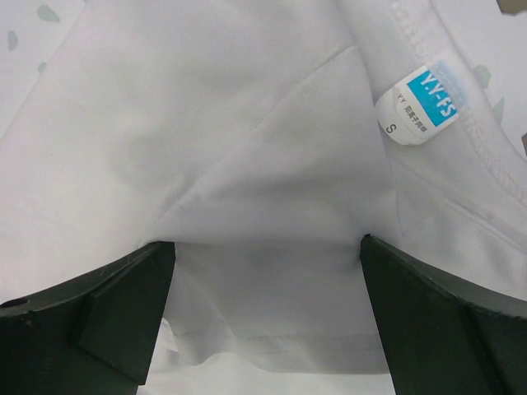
Prompt: Along the approach direction, how far must the gripper still advance to reach the blue printed label?
a) 3.4 cm
b) 4.8 cm
Response: a)

